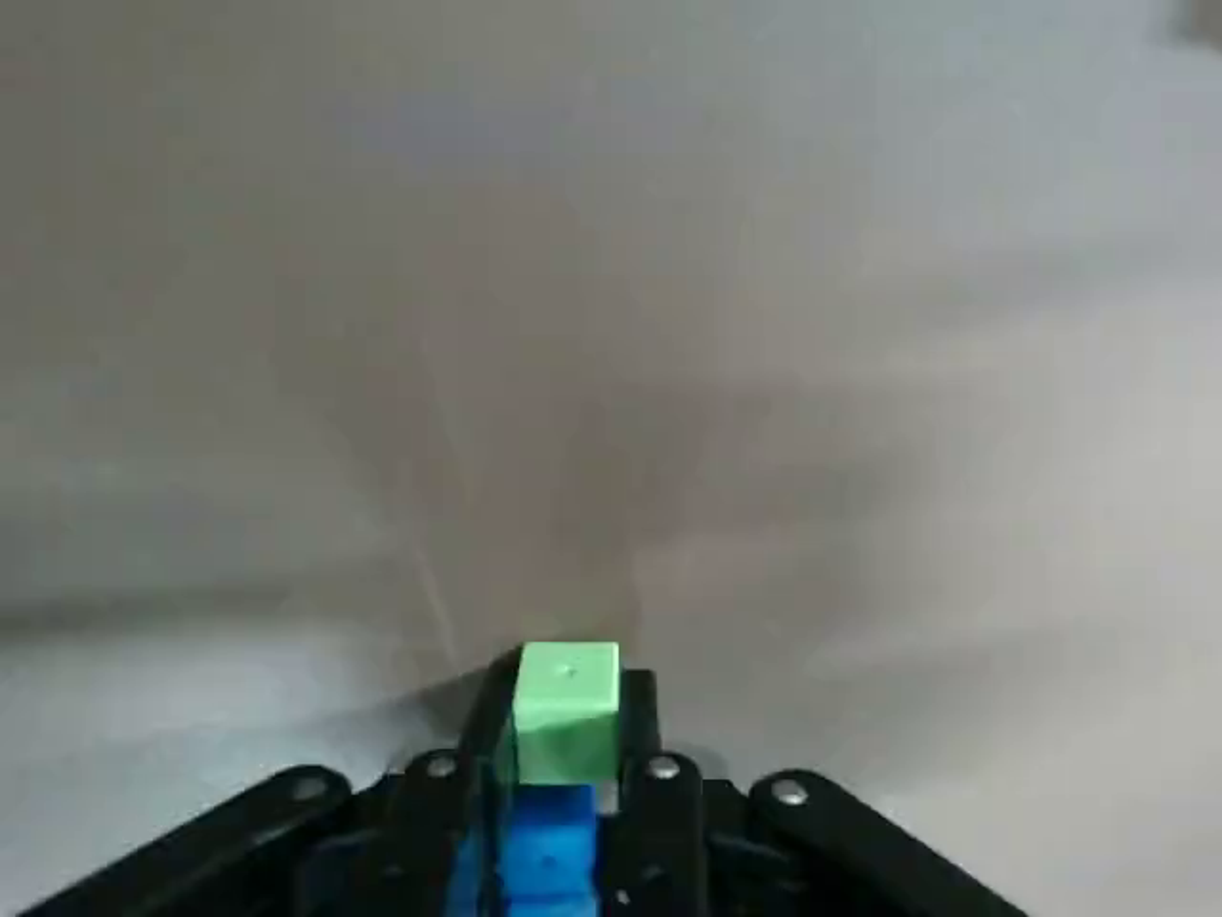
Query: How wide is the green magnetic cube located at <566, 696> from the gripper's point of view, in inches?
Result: Measured across, the green magnetic cube located at <566, 696> comes to 0.7 inches.
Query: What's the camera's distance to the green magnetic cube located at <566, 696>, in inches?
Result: The camera is separated from the green magnetic cube located at <566, 696> by 5.3 inches.
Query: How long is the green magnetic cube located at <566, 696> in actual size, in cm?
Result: Lengthwise, the green magnetic cube located at <566, 696> comes in at around 2.6 centimetres.
